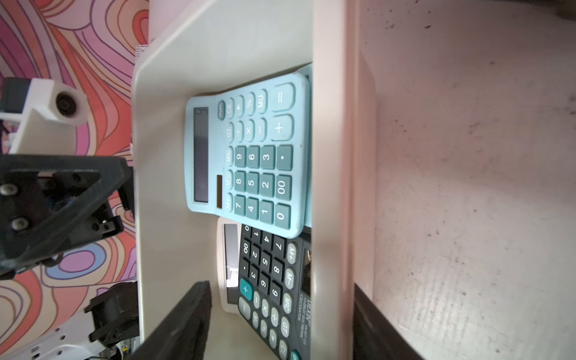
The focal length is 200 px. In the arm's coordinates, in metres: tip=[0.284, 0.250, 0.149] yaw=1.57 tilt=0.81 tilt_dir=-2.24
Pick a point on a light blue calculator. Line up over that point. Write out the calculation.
Light blue calculator: pixel (247, 130)
Spot straight below the gripper: (367, 235)
Gap right in the image ≈ -0.066 m
Gap up in the image ≈ 0.089 m
Image right, in the arm's axes = (cos(yaw), sin(yaw)) = (cos(1.57), sin(1.57)) = (0.001, 1.000)
Image up, in the arm's axes = (-sin(yaw), cos(yaw)) = (-1.000, 0.001)
Move = gap right * image right + gap up * image up = -0.066 * (0.001, 1.000) + 0.089 * (-1.000, 0.001) = (-0.089, -0.066) m
Goal = tip + move = (0.284, 0.250) + (-0.089, -0.066) = (0.195, 0.184) m
Distance to move = sqrt((-0.089)^2 + (-0.066)^2) = 0.111 m
Lined up before the move (within 0.02 m)? 0.111 >= 0.02, so no
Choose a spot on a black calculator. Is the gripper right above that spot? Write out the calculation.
Black calculator: pixel (274, 303)
Spot straight below the gripper: (367, 235)
Gap right in the image ≈ -0.057 m
Gap up in the image ≈ -0.052 m
Image right, in the arm's axes = (cos(yaw), sin(yaw)) = (cos(1.57), sin(1.57)) = (0.001, 1.000)
Image up, in the arm's axes = (-sin(yaw), cos(yaw)) = (-1.000, 0.001)
Move = gap right * image right + gap up * image up = -0.057 * (0.001, 1.000) + (-0.052) * (-1.000, 0.001) = (0.052, -0.057) m
Goal = tip + move = (0.284, 0.250) + (0.052, -0.057) = (0.336, 0.193) m
Distance to move = sqrt(0.052^2 + (-0.057)^2) = 0.077 m
Lined up (within 0.02 m)? 0.077 >= 0.02, so no
